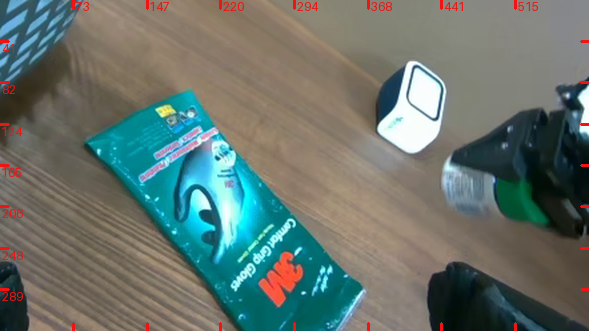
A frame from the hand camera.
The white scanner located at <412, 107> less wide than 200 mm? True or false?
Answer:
True.
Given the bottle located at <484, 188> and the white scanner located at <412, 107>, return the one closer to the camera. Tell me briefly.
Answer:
I'd say the bottle.
